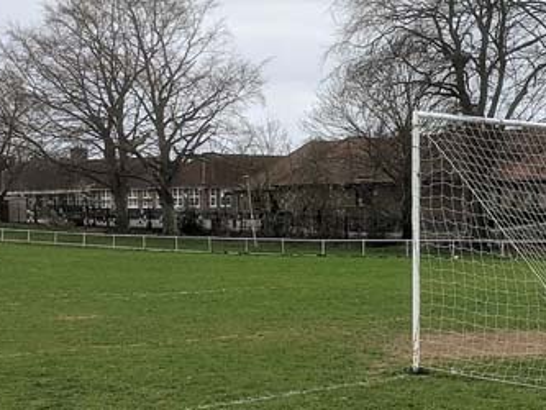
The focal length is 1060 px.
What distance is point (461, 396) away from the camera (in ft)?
25.5

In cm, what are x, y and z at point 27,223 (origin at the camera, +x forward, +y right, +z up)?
(5960, -1329, -103)

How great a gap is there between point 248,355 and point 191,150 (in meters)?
33.7

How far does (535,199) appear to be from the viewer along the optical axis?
13216 millimetres

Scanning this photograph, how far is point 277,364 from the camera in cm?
972

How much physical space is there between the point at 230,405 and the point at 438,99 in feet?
83.8

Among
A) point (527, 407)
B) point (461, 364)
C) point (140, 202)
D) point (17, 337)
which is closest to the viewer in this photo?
point (527, 407)

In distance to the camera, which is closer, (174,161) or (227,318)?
(227,318)

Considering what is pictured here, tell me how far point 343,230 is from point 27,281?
18.5 metres

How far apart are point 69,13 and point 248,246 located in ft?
42.7

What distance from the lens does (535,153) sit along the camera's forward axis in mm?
13300

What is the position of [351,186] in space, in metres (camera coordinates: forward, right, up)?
(40.83, 3.07, 0.73)

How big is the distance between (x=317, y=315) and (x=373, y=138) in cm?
2156

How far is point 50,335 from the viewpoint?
12.6 metres

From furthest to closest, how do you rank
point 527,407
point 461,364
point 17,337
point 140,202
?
point 140,202 > point 17,337 > point 461,364 > point 527,407

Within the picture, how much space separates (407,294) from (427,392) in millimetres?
10259

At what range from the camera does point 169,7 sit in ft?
142

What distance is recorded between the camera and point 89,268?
2737 cm

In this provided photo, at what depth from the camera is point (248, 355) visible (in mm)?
10480

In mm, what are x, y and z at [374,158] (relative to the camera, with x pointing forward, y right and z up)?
(35620, 3462, 1585)

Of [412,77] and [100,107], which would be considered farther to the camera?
[100,107]

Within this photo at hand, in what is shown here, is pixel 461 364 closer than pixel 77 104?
Yes

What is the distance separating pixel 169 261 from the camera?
30.0m
